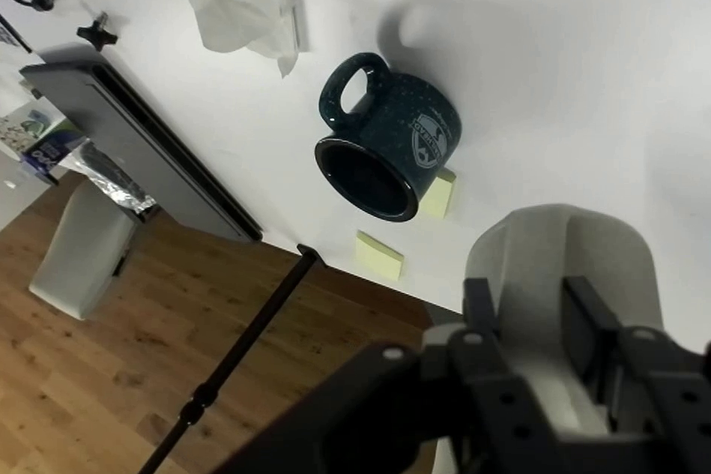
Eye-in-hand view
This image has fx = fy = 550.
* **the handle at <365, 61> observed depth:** 452 mm
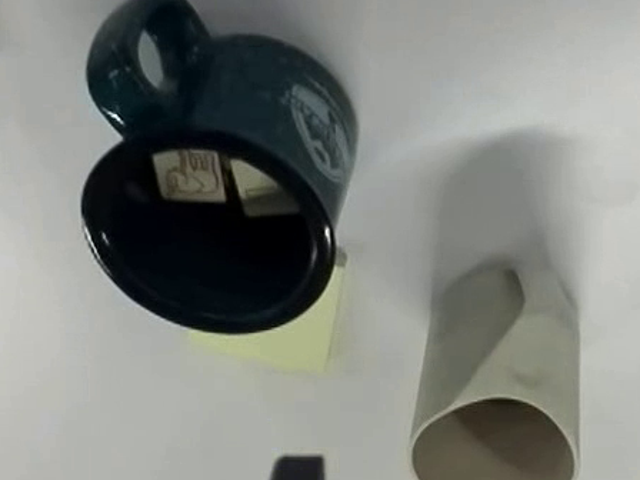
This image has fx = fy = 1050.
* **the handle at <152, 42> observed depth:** 410 mm
